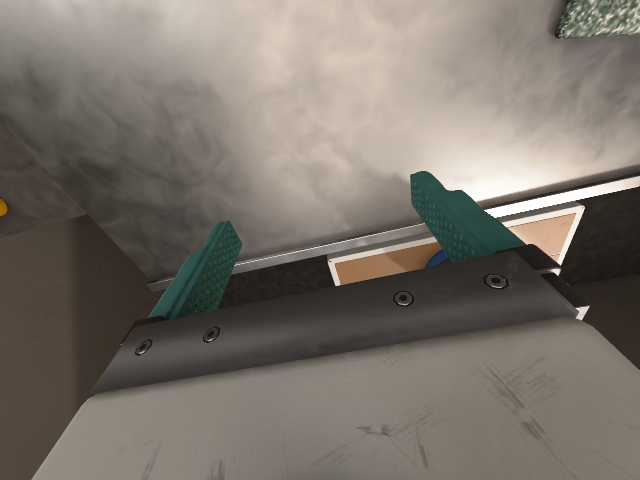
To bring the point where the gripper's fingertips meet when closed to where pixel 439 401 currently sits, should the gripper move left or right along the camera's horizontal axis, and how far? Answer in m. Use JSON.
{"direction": "right", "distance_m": 0.020}

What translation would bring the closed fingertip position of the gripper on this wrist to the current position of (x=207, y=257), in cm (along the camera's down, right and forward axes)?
(2.6, -5.6, -2.8)

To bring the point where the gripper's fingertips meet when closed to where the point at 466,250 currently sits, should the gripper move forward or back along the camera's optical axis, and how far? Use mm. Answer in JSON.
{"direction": "back", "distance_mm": 63}

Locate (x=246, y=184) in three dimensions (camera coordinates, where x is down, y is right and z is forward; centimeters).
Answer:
(-9.4, -12.5, 41.7)

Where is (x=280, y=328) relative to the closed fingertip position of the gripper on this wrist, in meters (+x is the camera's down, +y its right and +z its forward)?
(0.039, -0.009, -0.091)

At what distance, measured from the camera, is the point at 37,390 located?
3.340 feet

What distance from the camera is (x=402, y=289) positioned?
0.061 m

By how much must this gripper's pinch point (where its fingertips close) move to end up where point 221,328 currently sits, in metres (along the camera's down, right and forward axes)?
(0.041, -0.026, -0.086)

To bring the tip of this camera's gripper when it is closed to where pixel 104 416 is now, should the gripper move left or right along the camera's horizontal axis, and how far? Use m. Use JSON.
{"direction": "left", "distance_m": 0.047}

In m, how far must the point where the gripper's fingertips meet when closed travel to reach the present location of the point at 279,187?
0.287

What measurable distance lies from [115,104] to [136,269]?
158.5 cm

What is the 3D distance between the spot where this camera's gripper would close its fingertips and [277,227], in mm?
327

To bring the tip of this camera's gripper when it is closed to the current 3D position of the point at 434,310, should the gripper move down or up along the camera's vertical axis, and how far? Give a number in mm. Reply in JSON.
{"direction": "down", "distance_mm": 33}

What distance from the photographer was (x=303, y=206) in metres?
0.443

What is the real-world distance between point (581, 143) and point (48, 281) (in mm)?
1859

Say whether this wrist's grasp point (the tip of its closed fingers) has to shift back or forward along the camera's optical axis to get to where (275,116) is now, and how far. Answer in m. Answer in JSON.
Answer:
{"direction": "forward", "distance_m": 0.205}

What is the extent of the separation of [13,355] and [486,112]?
1.712 meters

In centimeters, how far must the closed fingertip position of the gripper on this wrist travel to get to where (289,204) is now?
29.8

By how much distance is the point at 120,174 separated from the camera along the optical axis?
0.403m

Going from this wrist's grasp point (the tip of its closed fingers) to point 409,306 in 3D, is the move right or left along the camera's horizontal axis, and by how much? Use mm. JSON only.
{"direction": "right", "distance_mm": 21}
